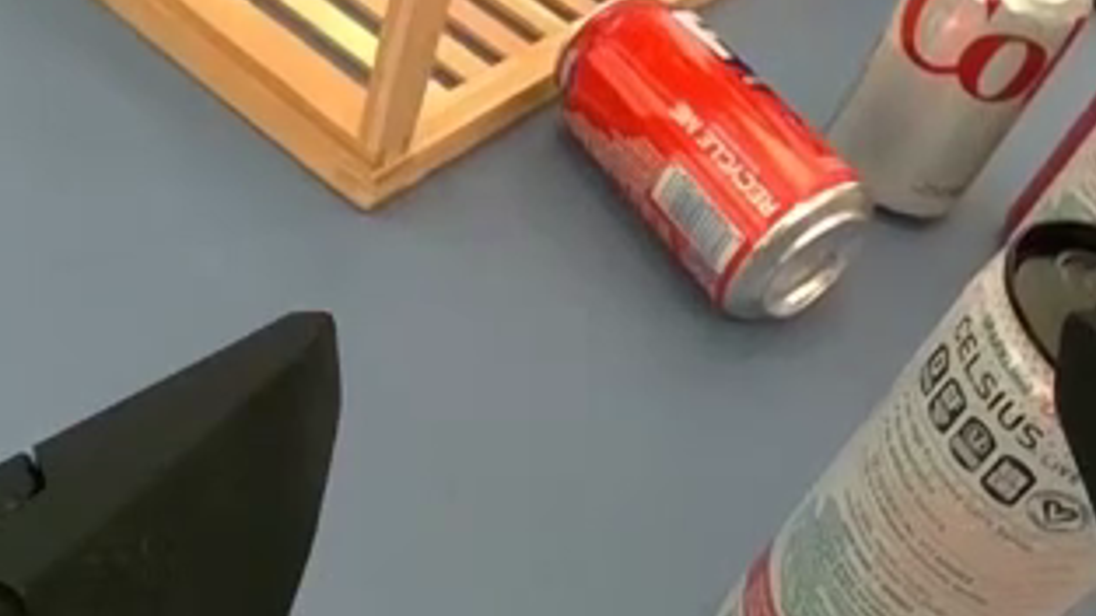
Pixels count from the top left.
How wide is the red can located at [744, 190], for grasping purposes? No need to be exact. -> Approx. 2 inches
Determine the length of the red can located at [744, 190]. No need to be exact. -> Approx. 5 inches
please estimate depth for the red can located at [744, 190]
No need to be exact. -> Approx. 14 inches
